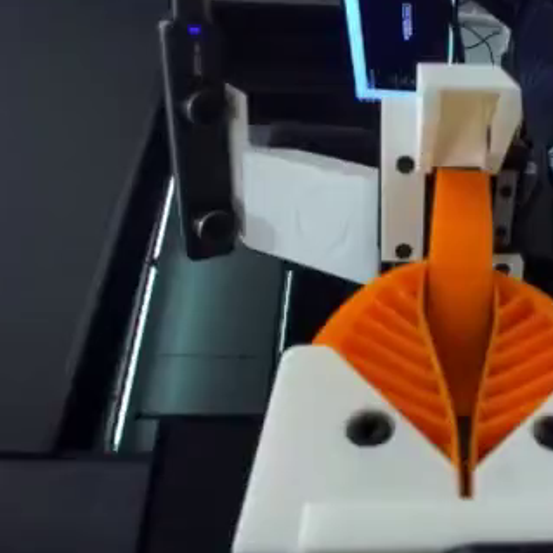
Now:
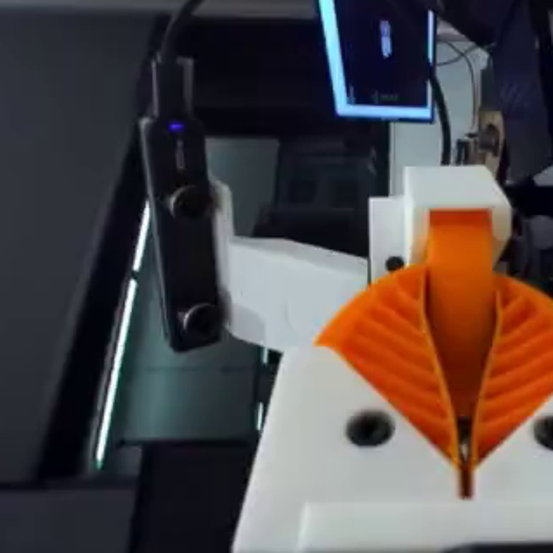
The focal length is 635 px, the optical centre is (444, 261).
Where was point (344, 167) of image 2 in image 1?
hidden
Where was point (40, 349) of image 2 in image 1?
[61, 324]
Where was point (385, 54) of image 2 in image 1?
[406, 37]
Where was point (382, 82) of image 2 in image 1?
[402, 65]
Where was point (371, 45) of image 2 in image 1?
[393, 28]
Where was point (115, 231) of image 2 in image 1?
[136, 211]
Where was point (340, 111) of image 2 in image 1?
[360, 95]
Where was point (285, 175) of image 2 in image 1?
hidden
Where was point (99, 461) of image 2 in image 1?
[116, 437]
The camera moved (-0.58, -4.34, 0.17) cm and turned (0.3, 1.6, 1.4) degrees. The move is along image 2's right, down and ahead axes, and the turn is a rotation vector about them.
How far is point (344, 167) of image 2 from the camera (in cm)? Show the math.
Same point in image 1: hidden, so can't triangulate
Depth ≈ 340.5 cm
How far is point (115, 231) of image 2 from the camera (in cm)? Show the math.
Same point in image 1: (136, 211)
Lens distortion: small
With the camera's turn undone = (136, 211) rotated by (-0.3, -1.6, -1.4) degrees = (113, 222)
Disparity in y = 222 - 231 = -9 px, too small to triangulate
Depth ≈ 289.2 cm
